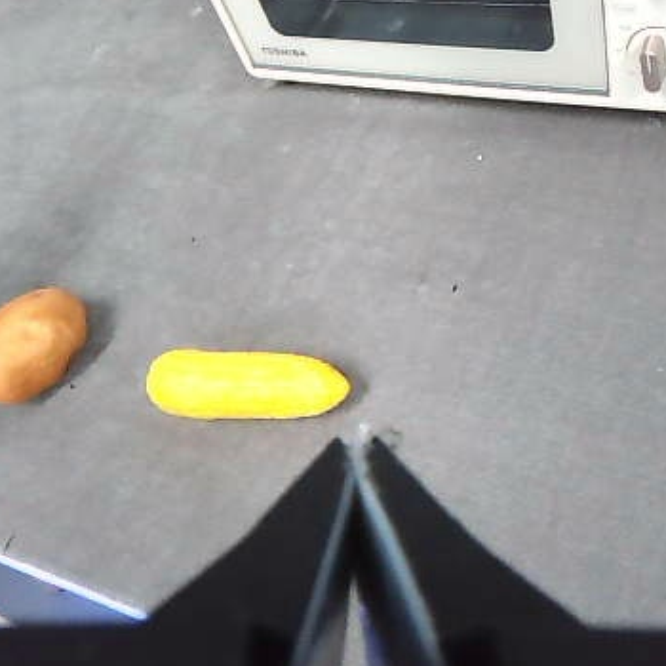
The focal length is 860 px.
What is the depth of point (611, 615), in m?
0.43
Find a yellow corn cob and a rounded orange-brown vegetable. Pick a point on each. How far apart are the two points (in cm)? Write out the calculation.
Yellow corn cob: at (189, 381), depth ≈ 53.6 cm
Rounded orange-brown vegetable: at (16, 352), depth ≈ 57.8 cm
Gap across the image ≈ 12.5 cm
Depth gap = 57.8 − 53.6 = 4.2 cm
Total distance = √(gap across the image² + depth gap²) = √(12.5² + 4.2²) = 13.2 cm
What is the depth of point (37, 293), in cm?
60.9
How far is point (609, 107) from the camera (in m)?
0.59
